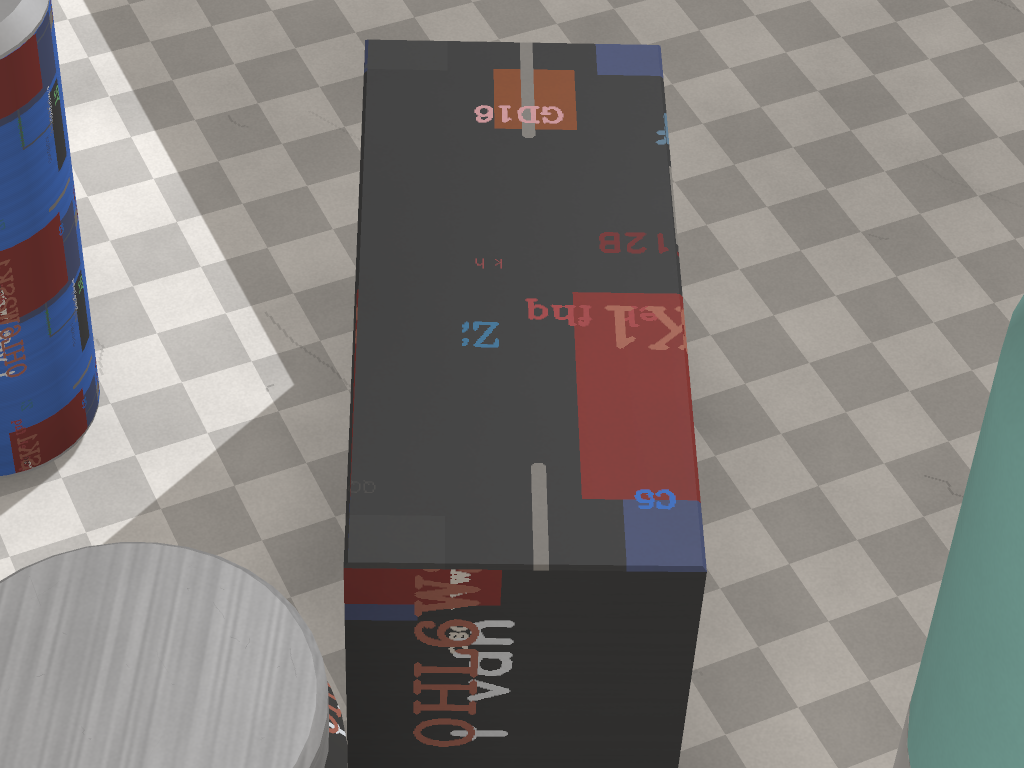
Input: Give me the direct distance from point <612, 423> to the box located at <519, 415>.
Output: 1.9 cm
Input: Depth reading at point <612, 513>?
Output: 48.2 cm
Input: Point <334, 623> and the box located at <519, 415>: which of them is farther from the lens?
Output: Point <334, 623>
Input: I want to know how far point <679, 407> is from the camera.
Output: 50.1 cm
